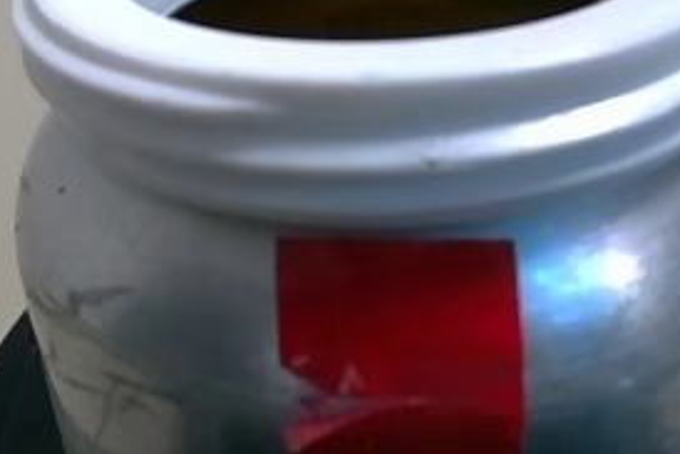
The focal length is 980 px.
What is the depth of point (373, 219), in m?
0.059
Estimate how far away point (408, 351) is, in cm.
6.0
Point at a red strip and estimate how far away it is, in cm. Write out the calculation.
Pixel: (403, 331)
Opposite edges: (291, 424), (522, 424)
Size in pixels = 522 - 291 = 231 px
True size: about 1.4 cm
Depth = focal length * true size / size in pixels = 980 * 1.4 / 231 = 5.9 cm
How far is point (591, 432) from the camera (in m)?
0.063
